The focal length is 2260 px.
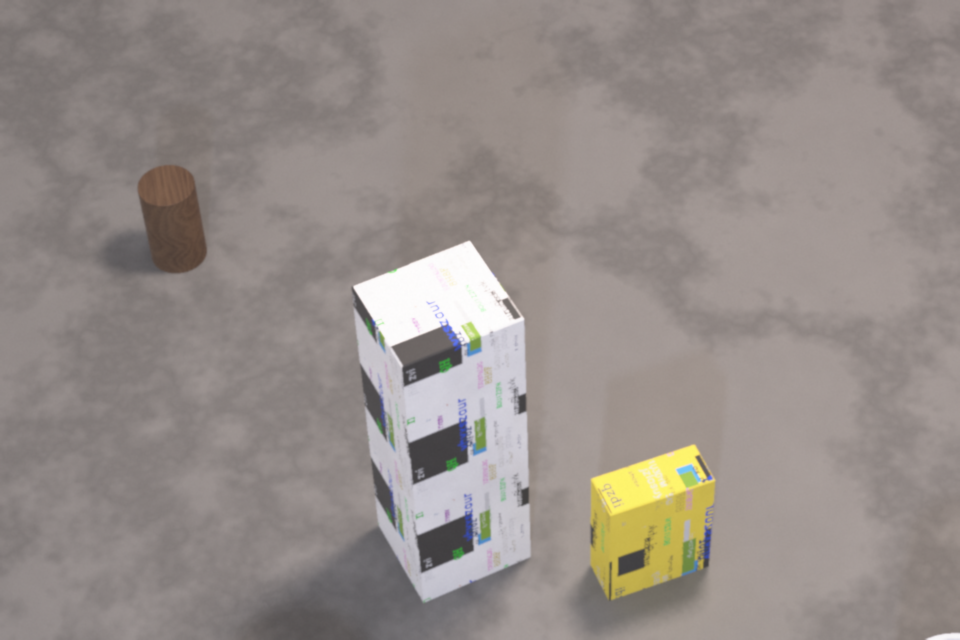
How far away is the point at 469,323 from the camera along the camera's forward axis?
48.12 inches

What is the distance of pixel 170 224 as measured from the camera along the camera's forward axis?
1520mm

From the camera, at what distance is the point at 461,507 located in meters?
1.321

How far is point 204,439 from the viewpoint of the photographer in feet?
4.796

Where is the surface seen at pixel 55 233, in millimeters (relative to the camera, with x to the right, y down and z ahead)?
(-297, -61, 1587)

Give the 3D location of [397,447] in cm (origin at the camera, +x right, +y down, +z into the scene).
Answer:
(-4.7, 7.2, 128.4)

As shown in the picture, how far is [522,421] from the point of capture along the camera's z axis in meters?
1.289

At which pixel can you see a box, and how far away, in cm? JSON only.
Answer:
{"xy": [651, 522], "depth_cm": 132.4}

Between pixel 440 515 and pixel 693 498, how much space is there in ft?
0.486

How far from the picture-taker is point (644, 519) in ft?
4.328

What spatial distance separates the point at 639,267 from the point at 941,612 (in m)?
0.330

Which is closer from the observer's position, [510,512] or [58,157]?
[510,512]

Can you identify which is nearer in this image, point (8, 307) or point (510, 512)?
point (510, 512)

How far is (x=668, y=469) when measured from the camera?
4.340 ft

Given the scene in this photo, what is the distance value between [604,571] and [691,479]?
0.085 meters

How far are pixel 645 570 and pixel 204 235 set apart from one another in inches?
16.11

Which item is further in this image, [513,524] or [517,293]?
[517,293]

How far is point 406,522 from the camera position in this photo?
133.4cm
